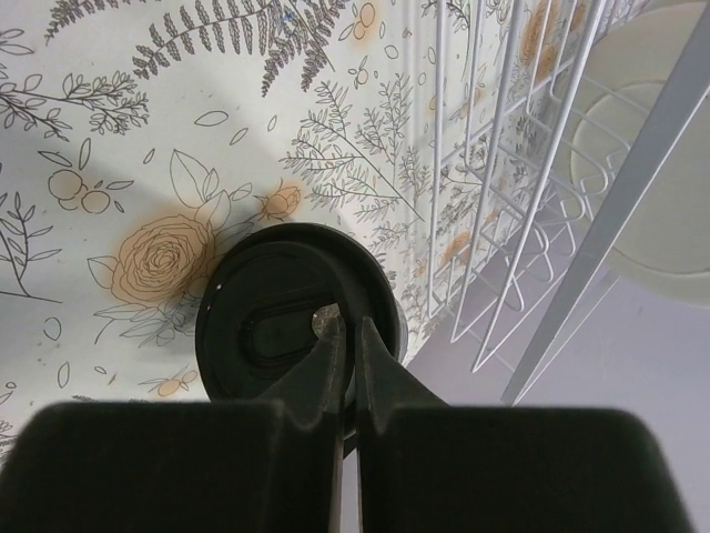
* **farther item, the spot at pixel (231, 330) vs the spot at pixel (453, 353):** the spot at pixel (453, 353)
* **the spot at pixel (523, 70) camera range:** 29cm
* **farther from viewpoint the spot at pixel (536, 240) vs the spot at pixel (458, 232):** the spot at pixel (536, 240)
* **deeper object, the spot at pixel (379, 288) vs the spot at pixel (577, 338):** the spot at pixel (577, 338)
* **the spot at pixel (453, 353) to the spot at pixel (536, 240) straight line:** 17cm
